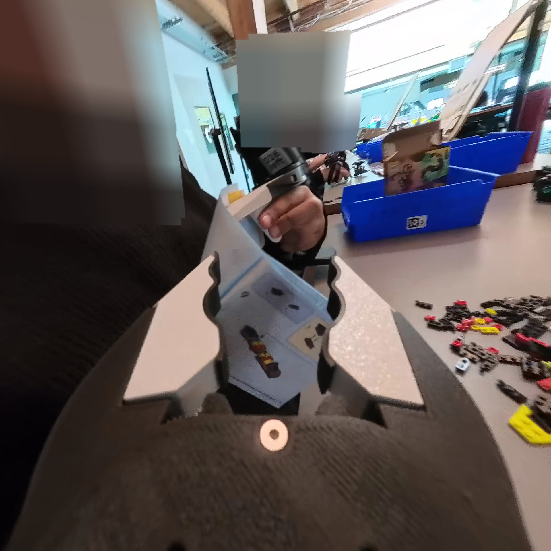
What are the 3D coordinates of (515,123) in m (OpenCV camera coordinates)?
(1.219, -0.771, 1.175)

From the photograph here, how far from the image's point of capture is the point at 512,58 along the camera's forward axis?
3986 mm

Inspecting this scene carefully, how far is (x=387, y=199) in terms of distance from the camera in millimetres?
508

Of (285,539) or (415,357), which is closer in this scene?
(285,539)

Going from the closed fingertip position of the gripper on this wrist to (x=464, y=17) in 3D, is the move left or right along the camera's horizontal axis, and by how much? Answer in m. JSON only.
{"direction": "right", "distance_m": 3.442}

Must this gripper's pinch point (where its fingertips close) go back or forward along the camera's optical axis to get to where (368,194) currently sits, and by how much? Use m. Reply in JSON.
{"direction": "forward", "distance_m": 0.542}

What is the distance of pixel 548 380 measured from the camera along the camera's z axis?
214mm

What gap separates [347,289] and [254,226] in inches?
7.12

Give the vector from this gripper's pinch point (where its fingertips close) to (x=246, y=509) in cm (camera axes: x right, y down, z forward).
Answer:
(-0.5, 5.5, -11.2)

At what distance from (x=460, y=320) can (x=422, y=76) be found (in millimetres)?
6721

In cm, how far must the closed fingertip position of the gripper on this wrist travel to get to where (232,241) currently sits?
3.0

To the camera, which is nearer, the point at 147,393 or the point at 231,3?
the point at 147,393

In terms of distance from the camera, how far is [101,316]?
183mm

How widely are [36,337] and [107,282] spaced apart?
5.8 cm

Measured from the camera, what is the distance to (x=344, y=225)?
71.4 cm

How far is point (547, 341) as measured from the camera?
0.832 ft

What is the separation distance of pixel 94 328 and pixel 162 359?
0.488 ft

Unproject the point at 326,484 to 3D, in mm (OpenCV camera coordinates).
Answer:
(9, 39, 43)

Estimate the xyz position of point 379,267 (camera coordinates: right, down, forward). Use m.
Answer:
(0.206, -0.016, 0.460)

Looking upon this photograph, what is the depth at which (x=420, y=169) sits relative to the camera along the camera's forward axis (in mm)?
574

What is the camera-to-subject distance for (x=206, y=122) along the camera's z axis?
4467 millimetres

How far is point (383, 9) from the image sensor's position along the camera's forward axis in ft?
14.841

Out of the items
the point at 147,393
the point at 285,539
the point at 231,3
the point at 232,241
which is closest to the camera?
the point at 285,539

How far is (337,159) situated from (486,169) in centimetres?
56.2

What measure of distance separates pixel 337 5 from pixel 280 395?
7.039 m

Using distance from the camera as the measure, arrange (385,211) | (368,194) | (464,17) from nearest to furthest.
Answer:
(385,211) < (368,194) < (464,17)

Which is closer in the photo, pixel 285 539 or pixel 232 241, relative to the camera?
pixel 285 539
